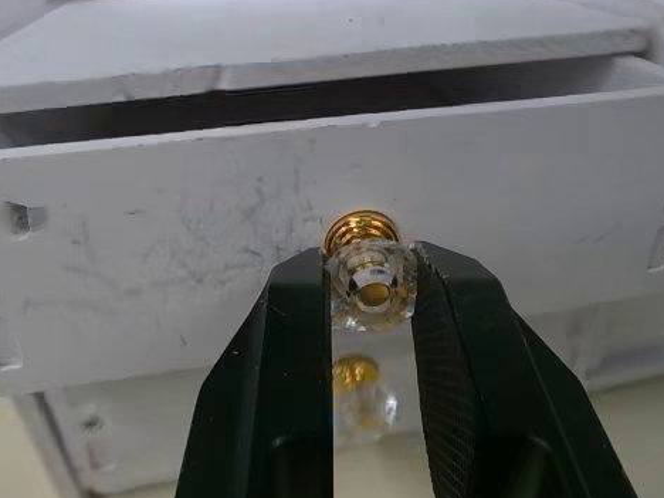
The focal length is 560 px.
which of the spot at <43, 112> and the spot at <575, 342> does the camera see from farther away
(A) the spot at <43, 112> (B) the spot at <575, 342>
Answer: (B) the spot at <575, 342>
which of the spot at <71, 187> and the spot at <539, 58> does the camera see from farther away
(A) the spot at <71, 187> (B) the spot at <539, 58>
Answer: (B) the spot at <539, 58>
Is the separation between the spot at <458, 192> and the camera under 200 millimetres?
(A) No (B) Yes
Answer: (B) Yes
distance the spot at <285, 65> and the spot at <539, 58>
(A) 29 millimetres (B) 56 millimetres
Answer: (B) 56 millimetres
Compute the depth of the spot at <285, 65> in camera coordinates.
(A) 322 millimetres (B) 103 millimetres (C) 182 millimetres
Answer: (B) 103 millimetres
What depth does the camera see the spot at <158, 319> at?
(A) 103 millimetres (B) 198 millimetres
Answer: (A) 103 millimetres
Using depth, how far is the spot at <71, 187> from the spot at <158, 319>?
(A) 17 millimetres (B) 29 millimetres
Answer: (B) 29 millimetres
